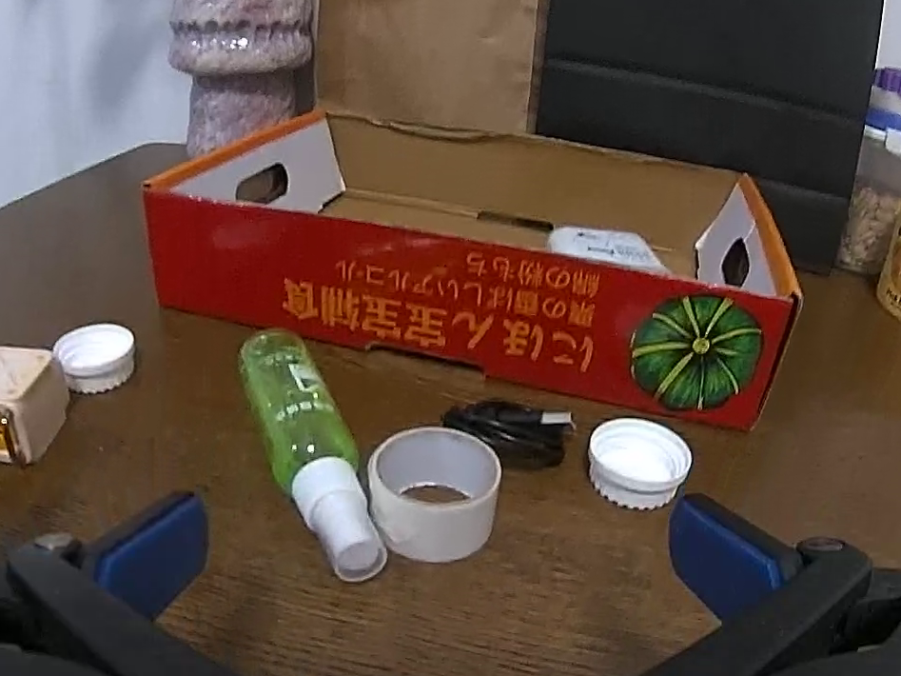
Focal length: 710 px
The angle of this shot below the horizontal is 29 deg.
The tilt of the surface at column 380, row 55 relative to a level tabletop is 85 deg.
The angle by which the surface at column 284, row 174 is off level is 78 deg.
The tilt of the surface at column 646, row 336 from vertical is 2 deg.
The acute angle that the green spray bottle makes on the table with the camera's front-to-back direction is 29 deg.
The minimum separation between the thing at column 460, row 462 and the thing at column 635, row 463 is 44 mm.
